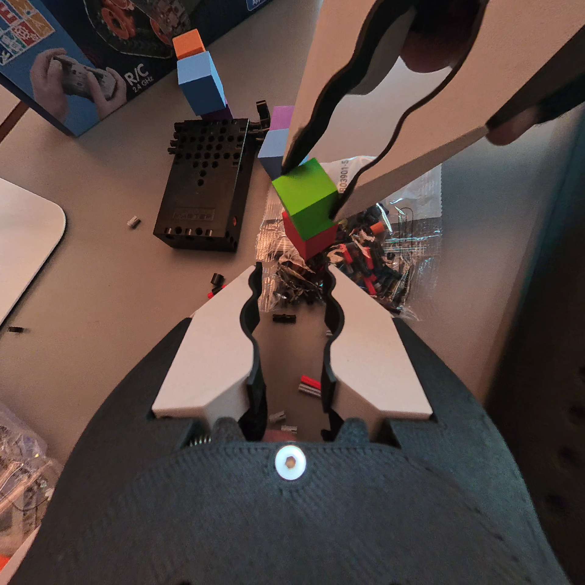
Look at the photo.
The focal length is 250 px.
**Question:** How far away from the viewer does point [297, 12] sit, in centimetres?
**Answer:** Close to 25 centimetres.

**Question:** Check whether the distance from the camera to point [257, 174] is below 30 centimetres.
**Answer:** Yep.

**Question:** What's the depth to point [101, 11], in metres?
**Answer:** Close to 0.19 metres.

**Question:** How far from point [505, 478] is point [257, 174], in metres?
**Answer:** ~0.22 metres

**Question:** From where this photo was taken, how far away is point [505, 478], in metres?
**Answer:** 0.05 metres from the camera.

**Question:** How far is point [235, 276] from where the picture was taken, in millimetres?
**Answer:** I'd say 189 millimetres.

